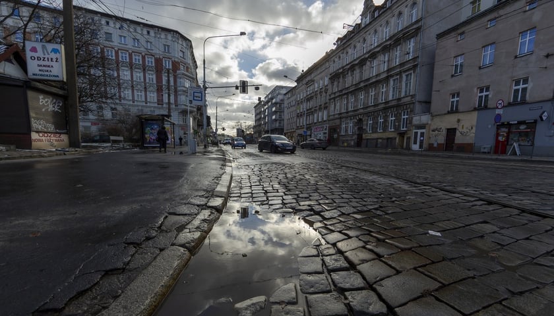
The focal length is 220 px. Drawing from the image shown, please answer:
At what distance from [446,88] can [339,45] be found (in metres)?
21.9

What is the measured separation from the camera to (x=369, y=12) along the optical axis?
31.0 meters

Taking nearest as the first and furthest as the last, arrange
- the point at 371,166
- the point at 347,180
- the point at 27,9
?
the point at 347,180 < the point at 371,166 < the point at 27,9

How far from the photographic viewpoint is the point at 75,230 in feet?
8.09

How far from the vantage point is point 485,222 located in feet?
9.93

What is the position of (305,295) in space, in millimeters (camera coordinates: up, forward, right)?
(-1051, 1643, 213)

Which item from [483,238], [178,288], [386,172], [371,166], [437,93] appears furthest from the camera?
[437,93]

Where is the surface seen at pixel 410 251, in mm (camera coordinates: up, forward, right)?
(-963, 2213, 1369)

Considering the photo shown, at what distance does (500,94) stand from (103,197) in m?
26.0

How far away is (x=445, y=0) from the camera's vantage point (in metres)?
22.3

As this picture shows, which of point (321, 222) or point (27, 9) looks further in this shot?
point (27, 9)

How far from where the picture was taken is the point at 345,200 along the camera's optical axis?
4098mm

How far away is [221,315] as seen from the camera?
1454 millimetres

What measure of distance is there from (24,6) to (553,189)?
2394cm

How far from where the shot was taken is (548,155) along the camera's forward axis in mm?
15133

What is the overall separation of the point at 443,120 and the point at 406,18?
1260cm

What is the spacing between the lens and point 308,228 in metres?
2.91

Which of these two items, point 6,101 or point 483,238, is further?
point 6,101

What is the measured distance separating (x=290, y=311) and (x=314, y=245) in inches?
40.3

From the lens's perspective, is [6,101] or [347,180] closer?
[347,180]

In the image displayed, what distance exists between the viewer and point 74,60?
472 inches

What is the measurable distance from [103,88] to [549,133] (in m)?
35.4

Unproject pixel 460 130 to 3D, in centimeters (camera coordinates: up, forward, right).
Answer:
(262, 2019, 1717)
